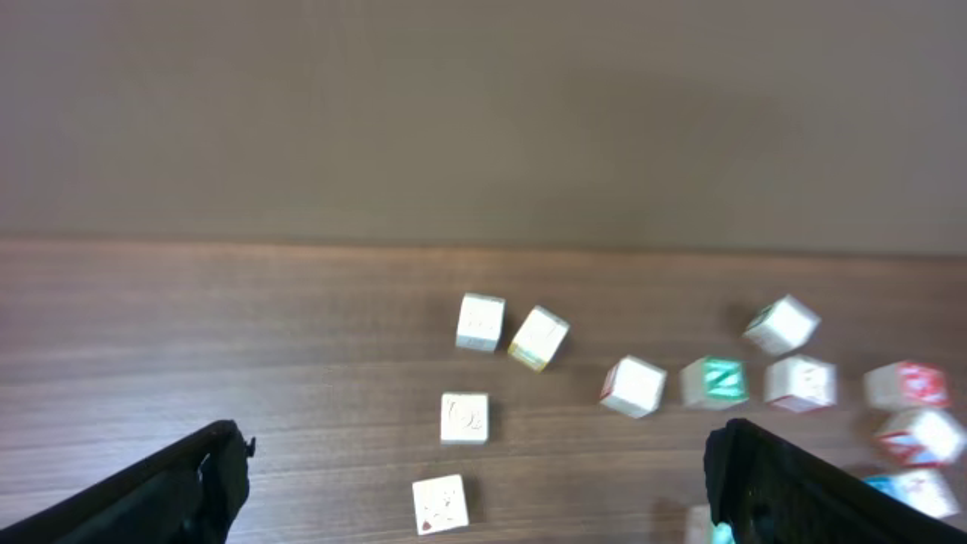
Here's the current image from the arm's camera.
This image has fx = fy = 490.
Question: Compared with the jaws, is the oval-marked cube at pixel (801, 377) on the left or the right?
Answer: right

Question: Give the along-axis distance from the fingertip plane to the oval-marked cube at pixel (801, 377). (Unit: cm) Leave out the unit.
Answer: 21.3

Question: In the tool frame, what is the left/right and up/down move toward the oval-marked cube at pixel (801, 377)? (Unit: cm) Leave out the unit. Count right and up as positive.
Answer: 22.9, -15.0

